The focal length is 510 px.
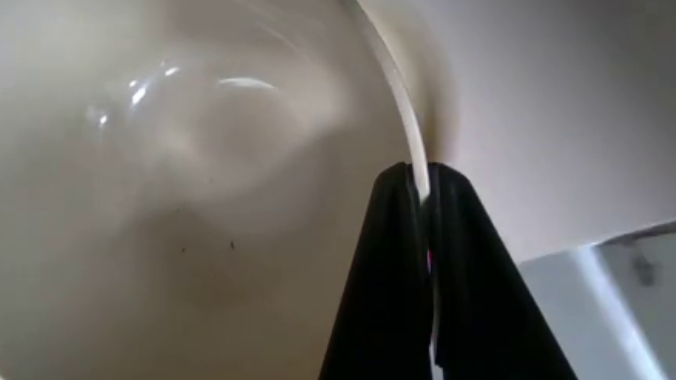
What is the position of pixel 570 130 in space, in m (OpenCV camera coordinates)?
(0.107, -0.027, 0.224)

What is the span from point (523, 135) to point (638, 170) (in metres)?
0.05

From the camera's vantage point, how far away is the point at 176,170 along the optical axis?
0.20m

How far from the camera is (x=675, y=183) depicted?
213 mm

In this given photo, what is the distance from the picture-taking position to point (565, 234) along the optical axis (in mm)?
226

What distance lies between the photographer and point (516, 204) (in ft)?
0.76

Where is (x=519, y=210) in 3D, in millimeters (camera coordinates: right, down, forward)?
(86, 10, 231)

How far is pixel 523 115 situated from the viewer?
0.23 meters

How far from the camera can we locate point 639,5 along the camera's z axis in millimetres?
214

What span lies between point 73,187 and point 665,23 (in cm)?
25.4

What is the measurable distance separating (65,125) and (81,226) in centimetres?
3.7

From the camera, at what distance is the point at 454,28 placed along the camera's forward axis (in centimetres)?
23.7

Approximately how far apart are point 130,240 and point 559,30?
0.20m

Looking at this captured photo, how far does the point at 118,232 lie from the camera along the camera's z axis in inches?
7.71

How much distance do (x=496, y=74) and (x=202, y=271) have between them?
0.16 meters

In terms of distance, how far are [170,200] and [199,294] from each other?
0.04 meters

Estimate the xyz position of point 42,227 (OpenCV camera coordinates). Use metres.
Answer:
(-0.103, 0.013, 0.187)

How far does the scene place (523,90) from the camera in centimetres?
22.9
